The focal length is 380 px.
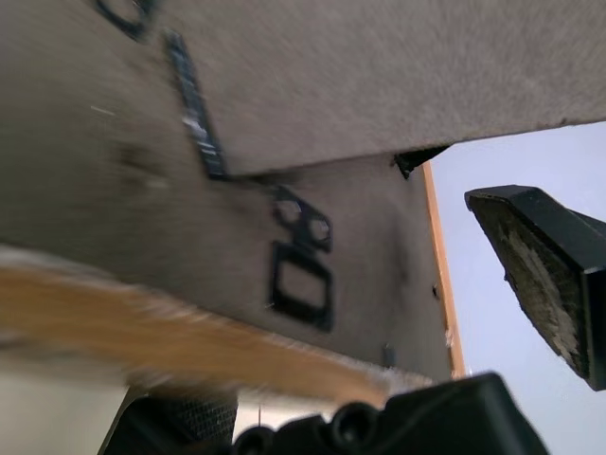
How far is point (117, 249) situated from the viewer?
0.078m

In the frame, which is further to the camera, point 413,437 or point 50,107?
point 50,107

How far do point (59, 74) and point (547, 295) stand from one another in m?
0.122

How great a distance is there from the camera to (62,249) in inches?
2.75

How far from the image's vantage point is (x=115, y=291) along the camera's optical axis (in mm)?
74

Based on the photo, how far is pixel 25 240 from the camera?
2.61 inches

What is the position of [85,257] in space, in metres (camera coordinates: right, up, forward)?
(-0.041, -0.006, 0.072)

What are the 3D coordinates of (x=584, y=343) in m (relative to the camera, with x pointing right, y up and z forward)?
(0.060, -0.024, 0.077)

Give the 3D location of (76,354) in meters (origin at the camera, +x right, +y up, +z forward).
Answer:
(-0.040, -0.023, 0.067)

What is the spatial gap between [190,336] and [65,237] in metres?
0.033

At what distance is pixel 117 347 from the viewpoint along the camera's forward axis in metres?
0.071

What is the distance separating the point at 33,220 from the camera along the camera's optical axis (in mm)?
68

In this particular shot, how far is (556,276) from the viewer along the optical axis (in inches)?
3.05

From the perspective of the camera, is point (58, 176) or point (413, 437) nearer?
point (413, 437)

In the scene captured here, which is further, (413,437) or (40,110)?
(40,110)

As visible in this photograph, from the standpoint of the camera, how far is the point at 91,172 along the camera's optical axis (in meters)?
0.085

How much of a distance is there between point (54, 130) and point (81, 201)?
19 mm

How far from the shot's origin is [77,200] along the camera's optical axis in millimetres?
75

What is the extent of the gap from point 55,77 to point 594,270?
119 mm

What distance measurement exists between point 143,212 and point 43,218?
0.021 metres

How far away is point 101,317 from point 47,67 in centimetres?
5.8
